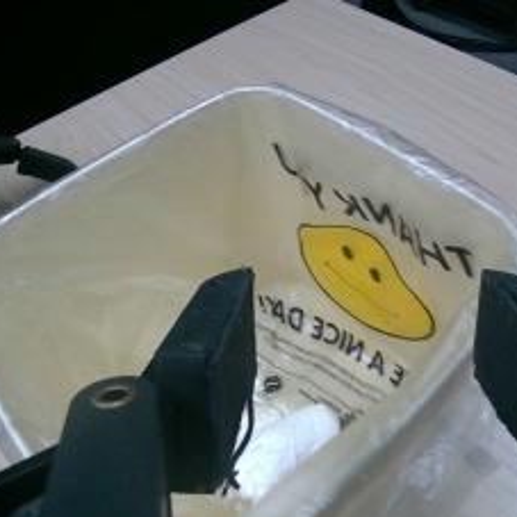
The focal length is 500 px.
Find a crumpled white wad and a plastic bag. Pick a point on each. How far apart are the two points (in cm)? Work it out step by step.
Crumpled white wad: pixel (294, 438), depth ≈ 25.4 cm
Plastic bag: pixel (124, 249), depth ≈ 22.6 cm
Gap in the image plane ≈ 12.3 cm
Depth gap = 25.4 - 22.6 = 2.8 cm
Total distance = √(gap in the image plane² + depth gap²) = √(12.3² + 2.8²) = 12.6 cm
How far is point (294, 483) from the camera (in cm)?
12.2
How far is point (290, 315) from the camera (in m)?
0.31
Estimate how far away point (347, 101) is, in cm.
45.6
